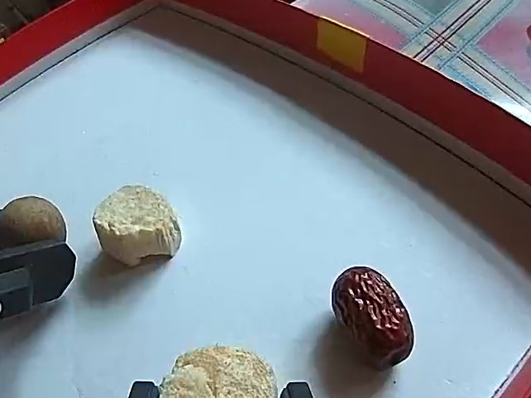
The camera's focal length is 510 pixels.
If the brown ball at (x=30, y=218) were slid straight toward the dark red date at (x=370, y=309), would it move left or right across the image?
right
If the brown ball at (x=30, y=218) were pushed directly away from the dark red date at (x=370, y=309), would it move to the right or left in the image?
left
